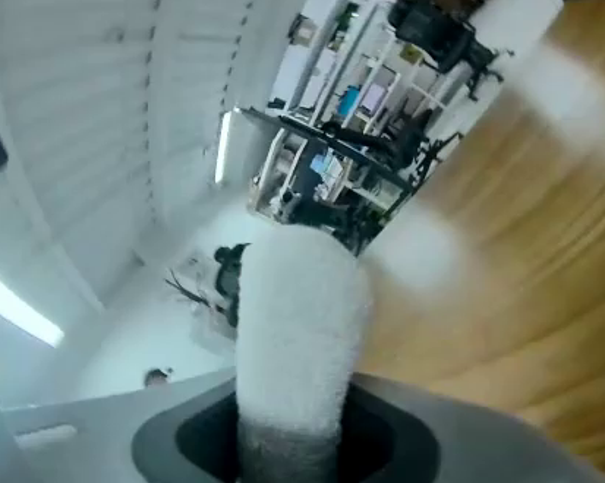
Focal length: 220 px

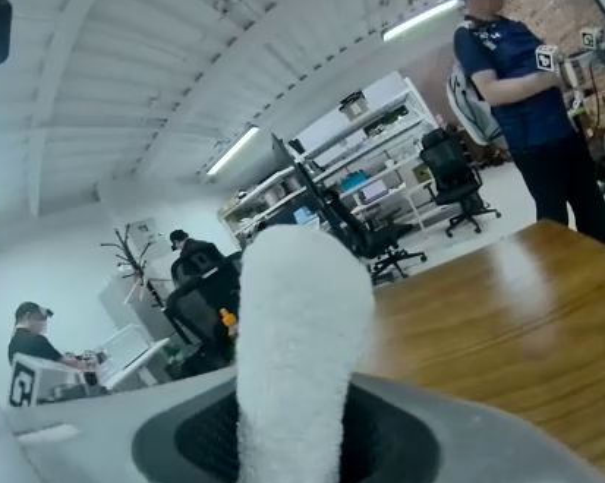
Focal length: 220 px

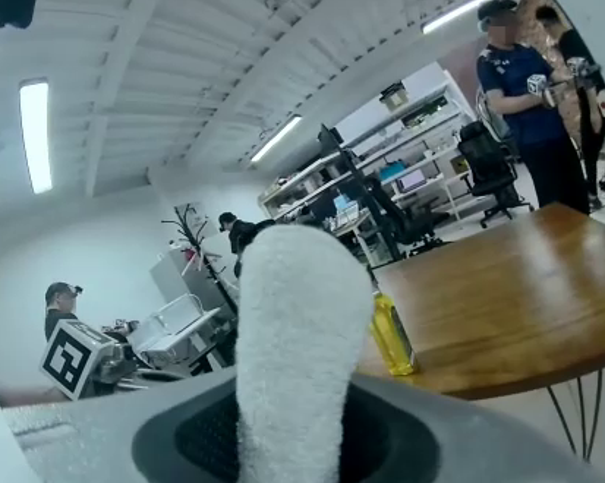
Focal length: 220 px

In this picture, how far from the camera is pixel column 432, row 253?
Roughly 0.71 meters.
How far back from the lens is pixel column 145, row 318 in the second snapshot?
1.79 meters or so.
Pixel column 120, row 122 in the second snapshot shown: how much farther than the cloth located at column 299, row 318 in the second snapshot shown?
I'd say 1.73 meters.
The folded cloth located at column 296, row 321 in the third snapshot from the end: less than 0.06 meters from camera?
Nope.
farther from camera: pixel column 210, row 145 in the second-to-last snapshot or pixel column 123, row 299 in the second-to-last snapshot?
It's pixel column 210, row 145 in the second-to-last snapshot.
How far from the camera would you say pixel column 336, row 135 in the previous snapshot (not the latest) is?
Close to 3.21 meters.
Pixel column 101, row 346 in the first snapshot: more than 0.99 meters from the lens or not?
Yep.
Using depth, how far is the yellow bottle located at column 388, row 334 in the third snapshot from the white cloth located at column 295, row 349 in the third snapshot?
Straight line: 0.30 meters.
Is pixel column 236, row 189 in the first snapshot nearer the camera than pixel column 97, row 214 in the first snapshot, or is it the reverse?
Should be pixel column 97, row 214 in the first snapshot.
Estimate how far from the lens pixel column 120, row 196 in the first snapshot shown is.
About 2.14 meters from the camera.
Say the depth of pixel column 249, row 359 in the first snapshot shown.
Estimated at 0.08 meters.
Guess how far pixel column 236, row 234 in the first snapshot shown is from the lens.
Somewhere near 3.62 meters.
